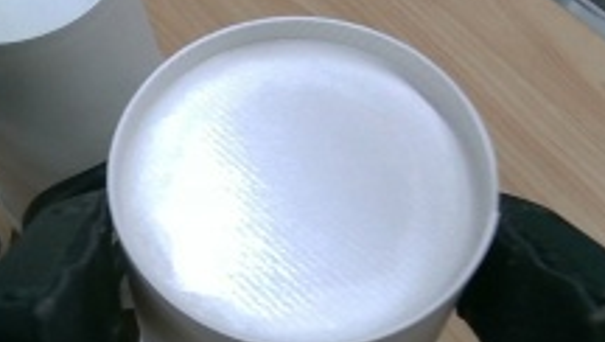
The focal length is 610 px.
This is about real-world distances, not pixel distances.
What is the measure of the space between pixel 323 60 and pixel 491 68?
0.909 feet

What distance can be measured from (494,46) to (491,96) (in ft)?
0.119

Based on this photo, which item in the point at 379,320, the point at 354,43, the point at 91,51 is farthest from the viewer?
the point at 91,51

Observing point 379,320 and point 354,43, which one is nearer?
point 379,320

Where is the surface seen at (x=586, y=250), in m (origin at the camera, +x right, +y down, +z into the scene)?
(0.036, 0.010, 0.082)

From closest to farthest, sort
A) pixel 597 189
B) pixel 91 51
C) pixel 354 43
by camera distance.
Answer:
pixel 354 43 < pixel 91 51 < pixel 597 189

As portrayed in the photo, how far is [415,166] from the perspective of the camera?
0.090 m

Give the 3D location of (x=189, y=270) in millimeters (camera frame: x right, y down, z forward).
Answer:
(-15, 13, 79)

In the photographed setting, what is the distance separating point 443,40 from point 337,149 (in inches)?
11.44

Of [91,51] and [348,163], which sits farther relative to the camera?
[91,51]

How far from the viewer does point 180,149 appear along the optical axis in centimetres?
8.8

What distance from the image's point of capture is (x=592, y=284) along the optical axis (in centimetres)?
7.4

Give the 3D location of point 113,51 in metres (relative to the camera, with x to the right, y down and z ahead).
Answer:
(-0.048, -0.030, 0.153)

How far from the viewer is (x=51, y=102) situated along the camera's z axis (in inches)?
5.91

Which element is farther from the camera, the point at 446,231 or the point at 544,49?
the point at 544,49

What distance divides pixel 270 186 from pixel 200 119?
1.5 cm

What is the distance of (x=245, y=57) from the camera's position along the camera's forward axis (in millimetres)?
97

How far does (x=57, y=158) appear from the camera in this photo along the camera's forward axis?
16.5cm

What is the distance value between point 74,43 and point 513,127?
25.2cm

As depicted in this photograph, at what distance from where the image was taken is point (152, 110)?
9.1cm

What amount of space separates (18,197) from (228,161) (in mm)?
124

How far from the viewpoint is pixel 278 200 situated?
86 millimetres

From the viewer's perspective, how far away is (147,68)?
0.170m
